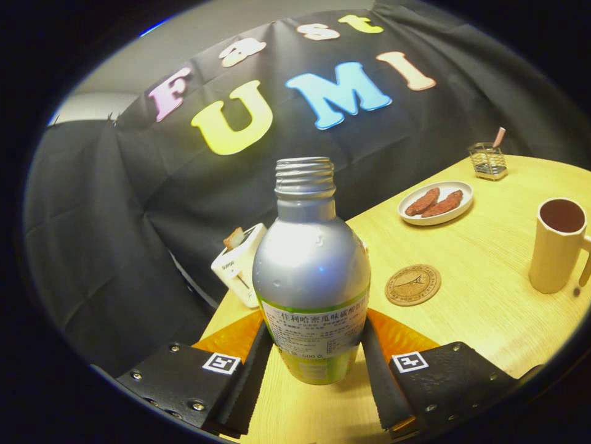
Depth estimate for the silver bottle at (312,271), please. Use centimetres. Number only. 8.1
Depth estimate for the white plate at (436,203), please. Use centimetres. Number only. 41.0
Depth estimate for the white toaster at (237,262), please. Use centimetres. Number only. 40.1
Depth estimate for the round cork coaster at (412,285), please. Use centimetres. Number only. 25.6
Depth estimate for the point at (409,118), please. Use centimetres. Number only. 58.6
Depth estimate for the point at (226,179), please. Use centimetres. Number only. 69.3
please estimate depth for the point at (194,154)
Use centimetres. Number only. 67.4
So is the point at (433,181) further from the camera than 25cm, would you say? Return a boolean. True
